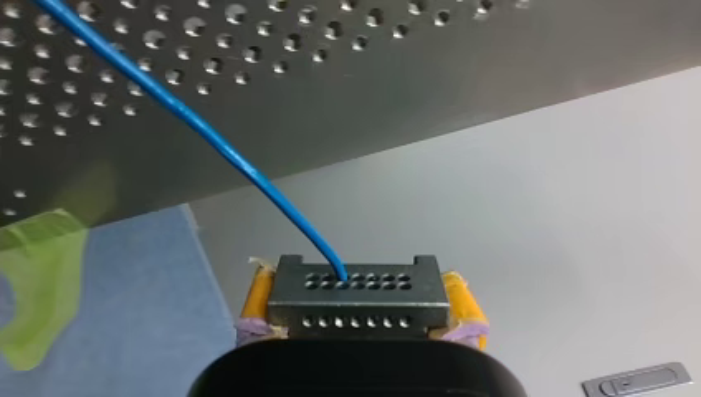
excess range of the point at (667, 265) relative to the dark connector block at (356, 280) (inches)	20
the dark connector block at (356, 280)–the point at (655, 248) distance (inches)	26
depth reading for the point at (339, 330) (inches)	5
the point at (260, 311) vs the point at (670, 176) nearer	point at (260, 311)
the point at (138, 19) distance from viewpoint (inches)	9
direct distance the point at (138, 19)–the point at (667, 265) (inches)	27
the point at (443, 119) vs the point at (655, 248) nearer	point at (443, 119)
